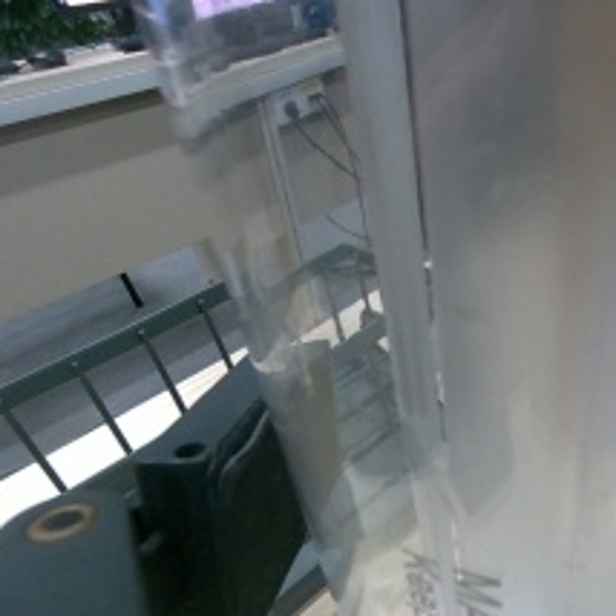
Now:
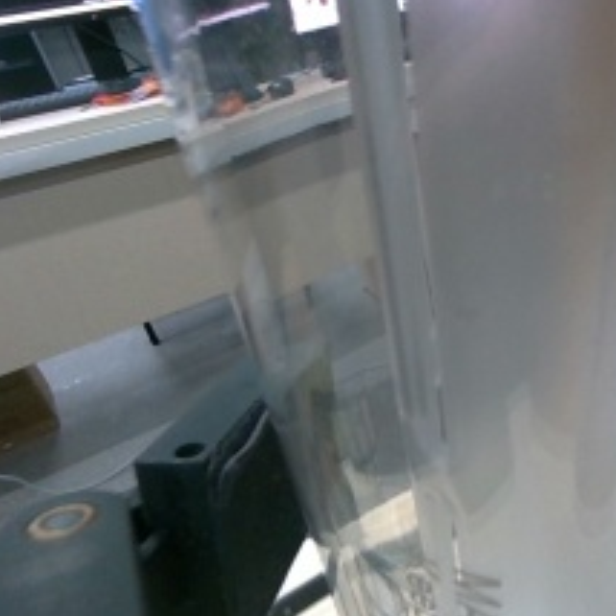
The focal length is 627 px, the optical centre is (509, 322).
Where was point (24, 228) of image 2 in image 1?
out of view
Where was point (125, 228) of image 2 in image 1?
out of view
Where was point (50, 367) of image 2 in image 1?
out of view
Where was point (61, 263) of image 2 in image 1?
out of view
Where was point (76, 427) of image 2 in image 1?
out of view
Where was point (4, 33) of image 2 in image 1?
out of view
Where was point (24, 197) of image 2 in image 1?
out of view
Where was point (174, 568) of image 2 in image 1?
on the gripper
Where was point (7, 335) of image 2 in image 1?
out of view
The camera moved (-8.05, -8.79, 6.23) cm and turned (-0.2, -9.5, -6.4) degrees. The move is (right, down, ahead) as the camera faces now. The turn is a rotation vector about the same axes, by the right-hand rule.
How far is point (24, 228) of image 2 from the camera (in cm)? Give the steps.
Match in image 1: out of view, so can't triangulate
Depth ≈ 116.9 cm
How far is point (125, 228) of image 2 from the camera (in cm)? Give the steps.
Match in image 1: out of view, so can't triangulate
Depth ≈ 125.6 cm
